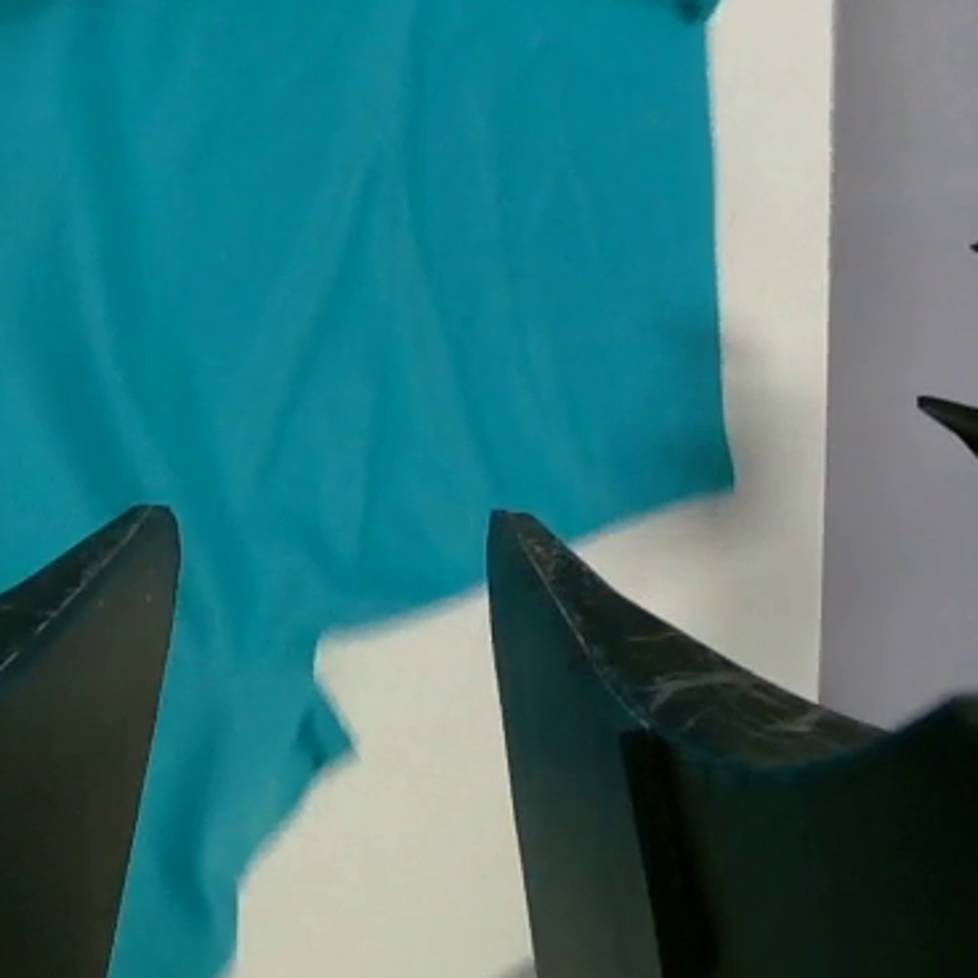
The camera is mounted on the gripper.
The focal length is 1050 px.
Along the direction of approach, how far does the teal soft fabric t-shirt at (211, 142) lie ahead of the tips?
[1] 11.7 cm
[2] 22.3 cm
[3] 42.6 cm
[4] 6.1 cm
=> 2
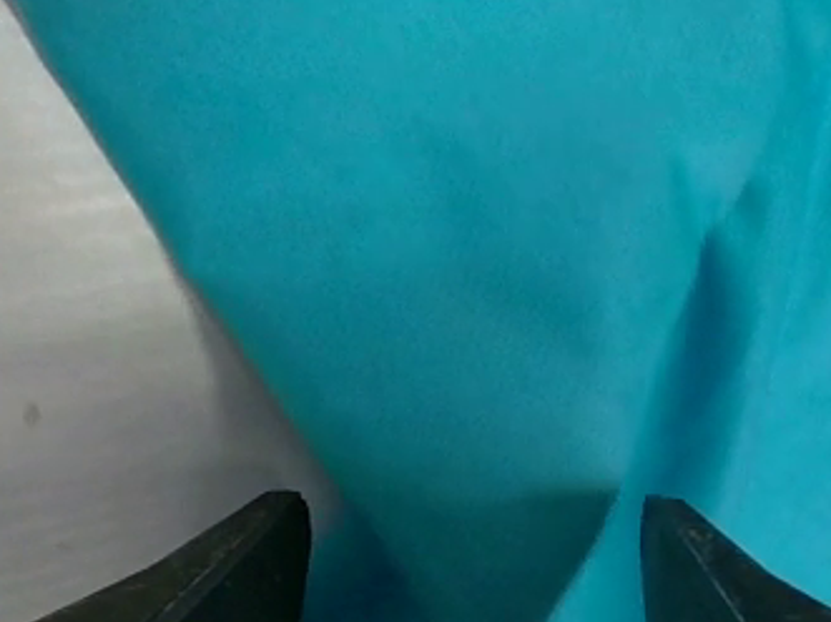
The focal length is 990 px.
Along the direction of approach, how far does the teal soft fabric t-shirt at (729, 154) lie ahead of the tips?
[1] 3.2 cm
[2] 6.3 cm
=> 2
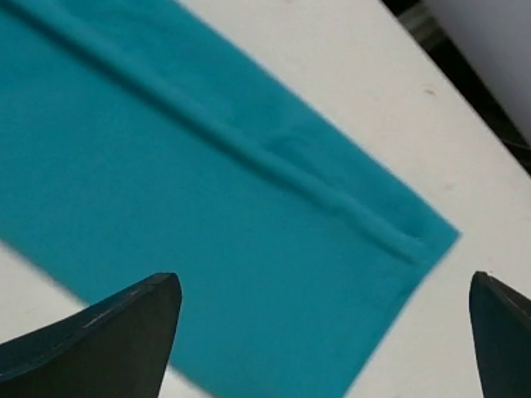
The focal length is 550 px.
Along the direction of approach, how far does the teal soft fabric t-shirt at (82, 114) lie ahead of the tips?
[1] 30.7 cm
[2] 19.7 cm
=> 2
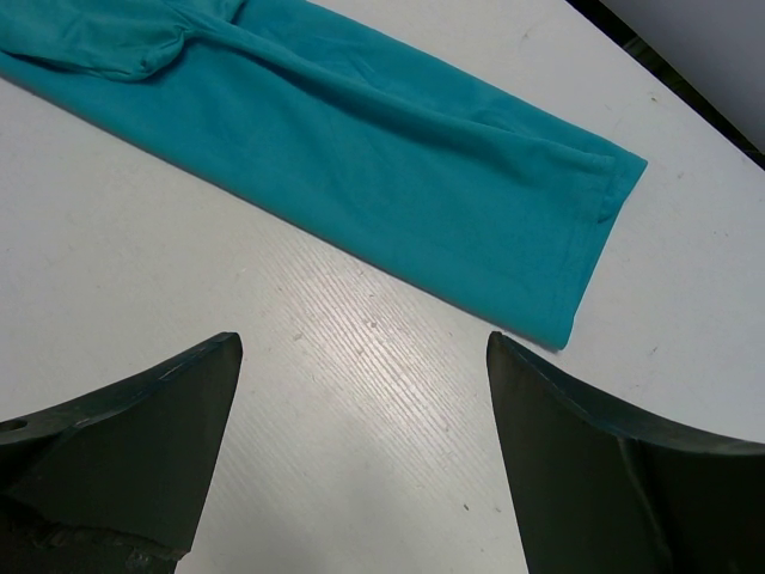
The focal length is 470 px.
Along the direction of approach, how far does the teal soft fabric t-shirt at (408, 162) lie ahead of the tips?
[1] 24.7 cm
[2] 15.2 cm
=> 1
